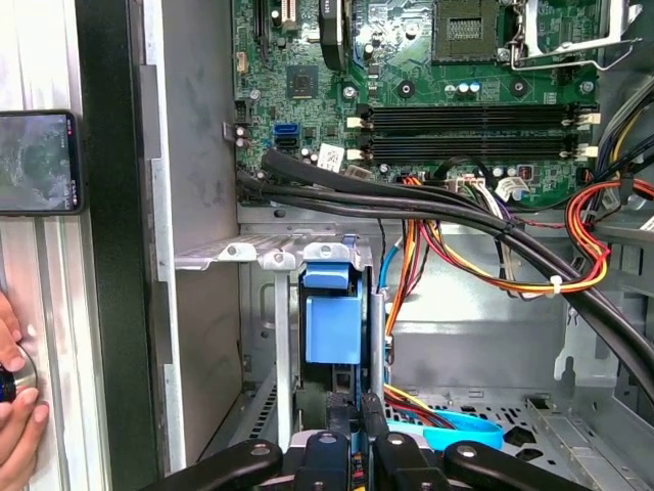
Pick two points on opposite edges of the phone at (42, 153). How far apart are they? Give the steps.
Actual size ~ 8.0 cm
Edge pixels: (42, 109), (42, 214)
Apparent size = 214 - 109 = 105 px
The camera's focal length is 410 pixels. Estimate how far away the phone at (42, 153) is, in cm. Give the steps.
Depth = focal length * actual size / apparent size = 410 * 8.0 / 105 = 31.2 cm
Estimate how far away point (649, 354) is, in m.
0.18
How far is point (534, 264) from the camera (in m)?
0.22
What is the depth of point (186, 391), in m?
0.21
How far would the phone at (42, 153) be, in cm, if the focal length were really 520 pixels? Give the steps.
Depth = focal length * actual size / apparent size = 520 * 8.0 / 105 = 39.6 cm
